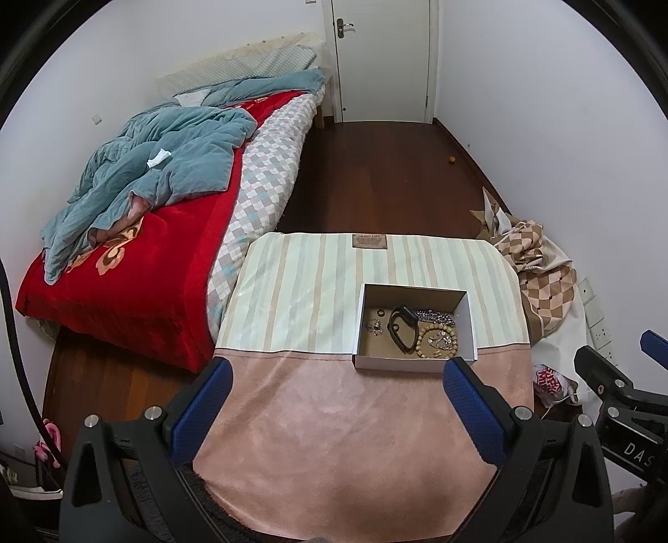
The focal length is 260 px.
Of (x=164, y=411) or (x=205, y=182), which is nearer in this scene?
(x=164, y=411)

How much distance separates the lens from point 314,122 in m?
2.036

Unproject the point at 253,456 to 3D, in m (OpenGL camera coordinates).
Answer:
(-0.128, -0.271, -0.321)

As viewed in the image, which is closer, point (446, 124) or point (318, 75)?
point (318, 75)

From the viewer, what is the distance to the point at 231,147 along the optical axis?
71.3 centimetres

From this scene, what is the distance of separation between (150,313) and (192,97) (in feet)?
6.688

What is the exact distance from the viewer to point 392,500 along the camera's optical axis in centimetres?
27.0

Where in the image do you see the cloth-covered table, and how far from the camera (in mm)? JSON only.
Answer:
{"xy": [317, 418], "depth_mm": 357}

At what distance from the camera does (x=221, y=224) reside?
562mm

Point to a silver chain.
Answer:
[436, 315]

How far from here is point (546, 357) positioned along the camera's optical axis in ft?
2.018

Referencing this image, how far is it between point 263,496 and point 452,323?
434 millimetres

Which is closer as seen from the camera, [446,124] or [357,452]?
[357,452]

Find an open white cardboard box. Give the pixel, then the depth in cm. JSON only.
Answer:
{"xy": [413, 362], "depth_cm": 34.1}

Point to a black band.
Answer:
[402,324]

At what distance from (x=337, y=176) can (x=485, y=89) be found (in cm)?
114.9

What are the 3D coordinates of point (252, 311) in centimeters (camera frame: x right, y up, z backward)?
(-15.9, -5.4, -47.3)

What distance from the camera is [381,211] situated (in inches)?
50.86

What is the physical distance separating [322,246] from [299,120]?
883 millimetres

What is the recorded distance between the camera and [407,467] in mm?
299

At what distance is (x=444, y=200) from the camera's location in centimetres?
132.6

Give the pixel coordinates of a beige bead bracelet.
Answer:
(423, 338)
